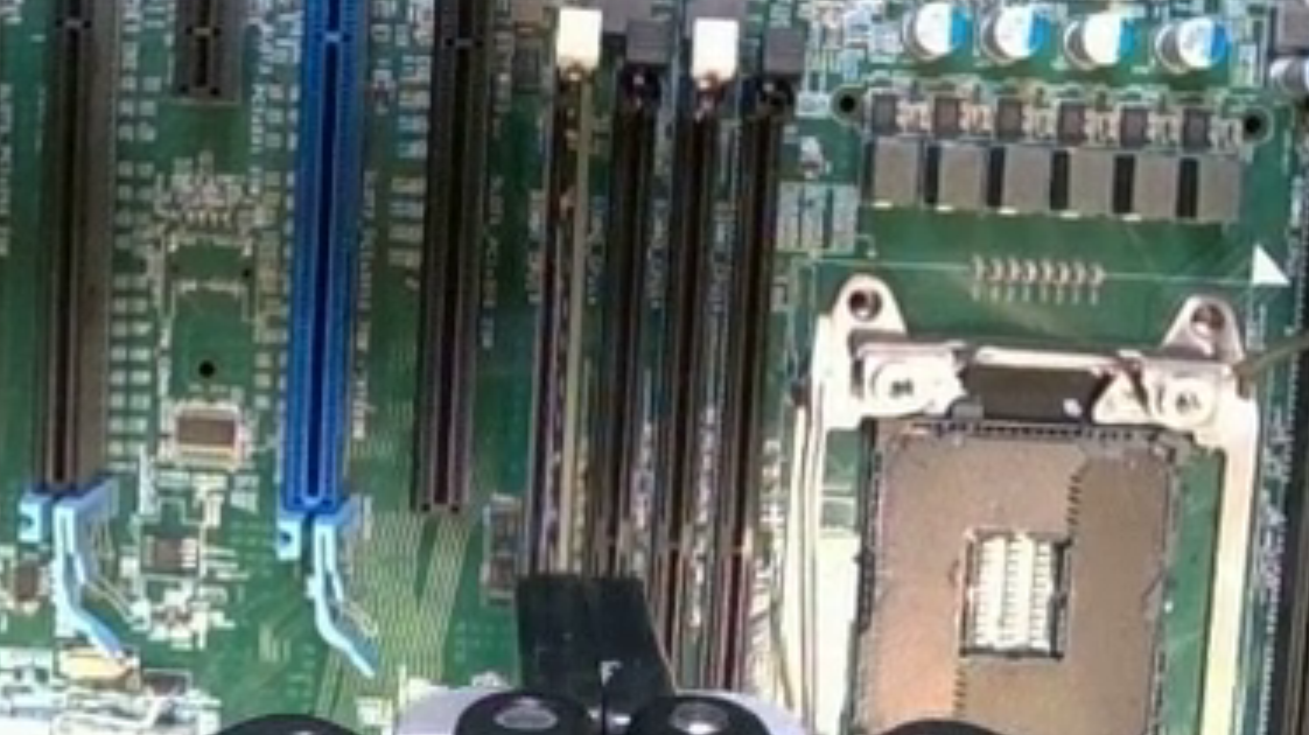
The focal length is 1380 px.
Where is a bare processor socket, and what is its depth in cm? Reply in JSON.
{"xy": [1016, 561], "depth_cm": 22.6}
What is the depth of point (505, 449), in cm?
22.9
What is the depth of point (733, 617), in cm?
22.7
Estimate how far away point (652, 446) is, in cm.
22.5
